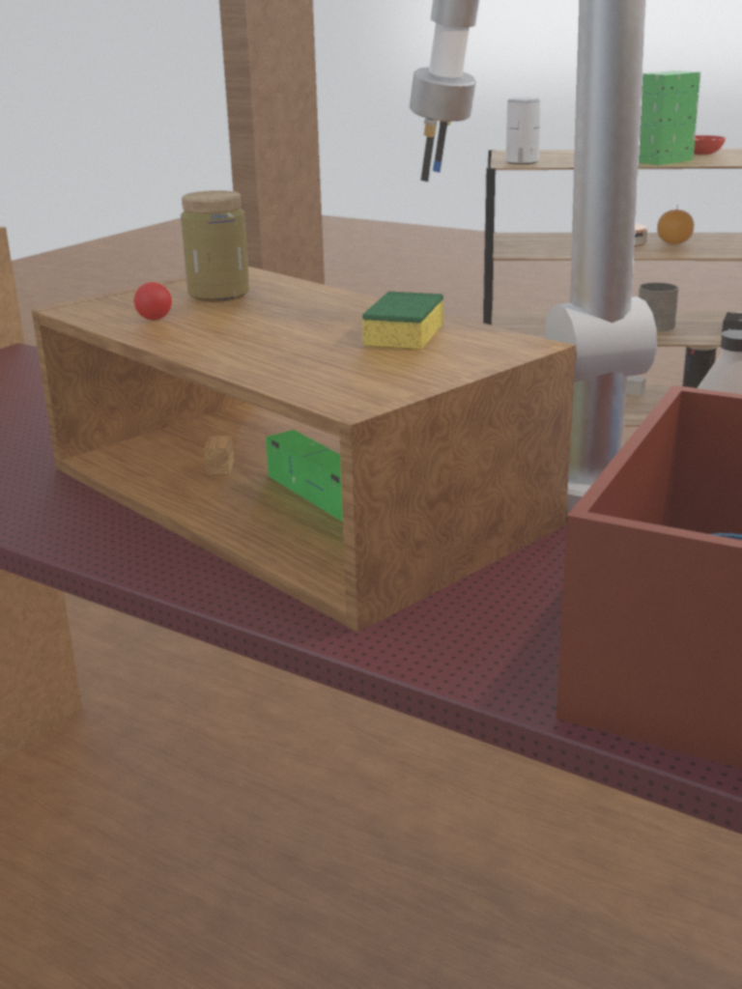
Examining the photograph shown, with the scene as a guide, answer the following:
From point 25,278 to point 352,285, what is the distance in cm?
158.4

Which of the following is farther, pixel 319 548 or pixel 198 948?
pixel 198 948

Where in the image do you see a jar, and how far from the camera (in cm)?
(214,245), 120.3 cm

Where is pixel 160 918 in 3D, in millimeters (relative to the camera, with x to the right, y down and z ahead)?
(-303, 613, 1602)

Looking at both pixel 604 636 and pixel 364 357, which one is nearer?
pixel 604 636

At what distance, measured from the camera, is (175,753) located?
194.9 centimetres

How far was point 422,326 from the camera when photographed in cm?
104.6

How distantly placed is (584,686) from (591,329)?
39.3 cm

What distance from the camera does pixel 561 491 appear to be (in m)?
1.111

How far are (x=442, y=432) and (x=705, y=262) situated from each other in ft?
15.392

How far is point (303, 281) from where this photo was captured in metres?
1.313

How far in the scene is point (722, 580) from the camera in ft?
2.393

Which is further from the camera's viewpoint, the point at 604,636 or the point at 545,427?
the point at 545,427

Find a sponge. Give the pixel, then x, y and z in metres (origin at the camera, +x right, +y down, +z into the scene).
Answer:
(403,320), at (0.030, -0.164, 1.045)

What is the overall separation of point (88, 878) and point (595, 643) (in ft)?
3.820

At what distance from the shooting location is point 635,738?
2.652 feet

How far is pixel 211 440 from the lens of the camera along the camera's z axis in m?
1.244

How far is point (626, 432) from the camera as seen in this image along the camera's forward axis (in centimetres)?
329.5

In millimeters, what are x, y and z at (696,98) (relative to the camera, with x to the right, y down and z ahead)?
(630, -766, 2148)
